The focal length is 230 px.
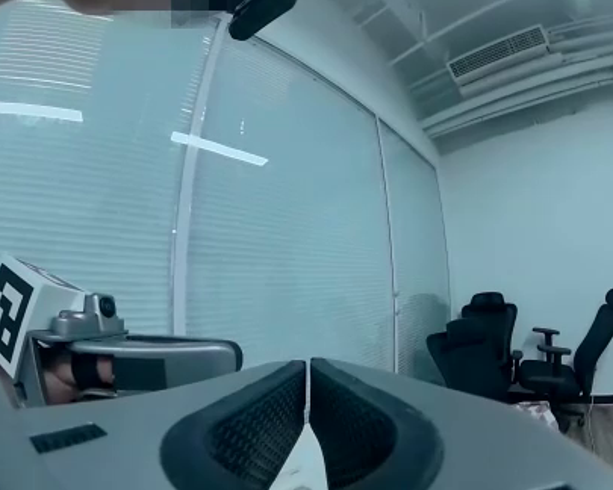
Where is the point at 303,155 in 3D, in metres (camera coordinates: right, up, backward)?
(-0.014, 0.392, -0.954)

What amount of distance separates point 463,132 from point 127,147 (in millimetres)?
2956

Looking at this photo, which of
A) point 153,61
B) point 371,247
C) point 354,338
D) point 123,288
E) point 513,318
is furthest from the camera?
point 513,318

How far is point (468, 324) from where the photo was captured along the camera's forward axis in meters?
1.268

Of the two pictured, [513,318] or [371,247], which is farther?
[513,318]

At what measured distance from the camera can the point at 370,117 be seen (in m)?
1.407

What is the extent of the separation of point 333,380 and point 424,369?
6.006 feet

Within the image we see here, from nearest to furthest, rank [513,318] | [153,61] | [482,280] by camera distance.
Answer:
[153,61]
[513,318]
[482,280]

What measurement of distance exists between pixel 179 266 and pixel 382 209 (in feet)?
3.635

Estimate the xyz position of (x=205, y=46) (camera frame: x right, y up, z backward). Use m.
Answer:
(-0.411, 0.798, -0.702)

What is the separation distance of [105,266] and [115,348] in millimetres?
549

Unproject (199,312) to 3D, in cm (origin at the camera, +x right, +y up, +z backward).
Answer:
(-30.7, -19.2, -60.5)

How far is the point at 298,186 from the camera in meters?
0.910

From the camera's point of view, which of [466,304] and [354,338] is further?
[466,304]

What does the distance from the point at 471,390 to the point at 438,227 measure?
4.576 feet

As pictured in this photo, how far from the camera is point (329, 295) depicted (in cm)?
93.3

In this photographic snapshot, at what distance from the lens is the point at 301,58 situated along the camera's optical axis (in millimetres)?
1022

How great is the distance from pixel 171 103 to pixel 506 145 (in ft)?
9.108

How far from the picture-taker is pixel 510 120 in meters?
1.704

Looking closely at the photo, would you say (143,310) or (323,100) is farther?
(323,100)

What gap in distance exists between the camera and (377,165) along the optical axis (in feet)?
4.425

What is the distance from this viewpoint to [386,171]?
1.410 meters

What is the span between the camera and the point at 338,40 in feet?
4.353
